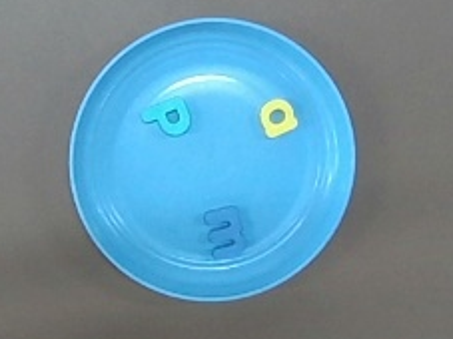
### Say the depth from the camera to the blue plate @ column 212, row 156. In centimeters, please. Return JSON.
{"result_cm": 55.0}

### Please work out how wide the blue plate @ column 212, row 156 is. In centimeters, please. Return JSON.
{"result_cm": 19.5}

